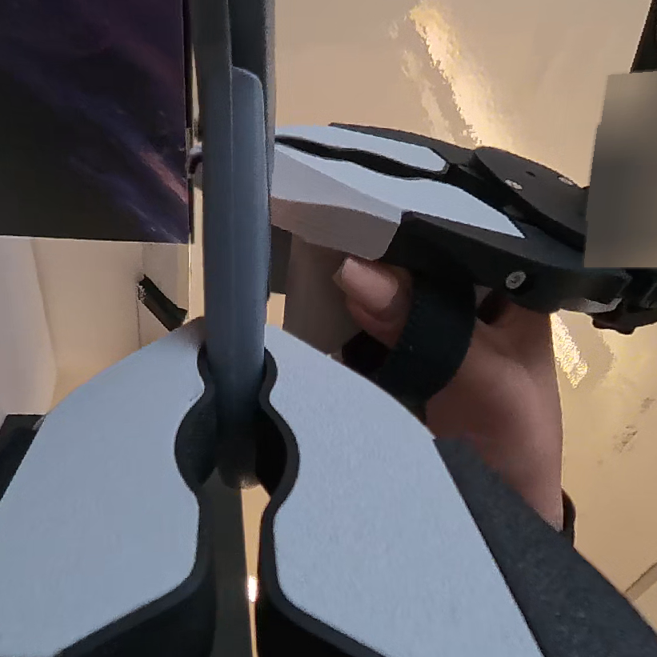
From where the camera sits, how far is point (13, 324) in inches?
28.02

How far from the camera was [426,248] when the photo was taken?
18.4 centimetres

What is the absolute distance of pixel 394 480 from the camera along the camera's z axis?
0.288 feet

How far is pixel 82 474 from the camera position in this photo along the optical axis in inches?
3.19

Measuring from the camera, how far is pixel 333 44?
2.351ft

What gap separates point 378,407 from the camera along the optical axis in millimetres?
103

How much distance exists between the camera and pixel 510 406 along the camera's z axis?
0.22 m

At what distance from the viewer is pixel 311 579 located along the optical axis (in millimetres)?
71
